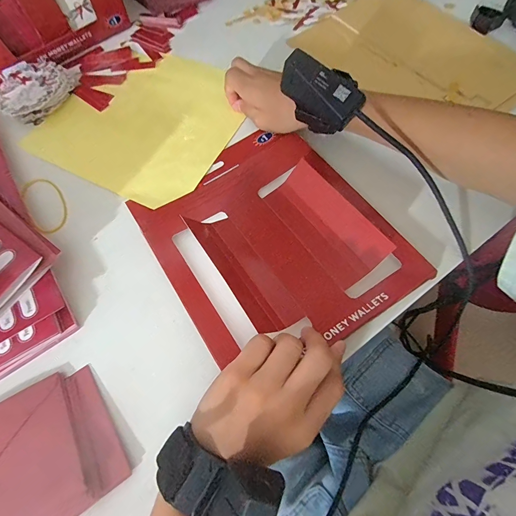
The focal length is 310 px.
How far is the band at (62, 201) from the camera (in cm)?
32.8
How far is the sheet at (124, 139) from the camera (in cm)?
37.2
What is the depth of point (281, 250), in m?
0.26
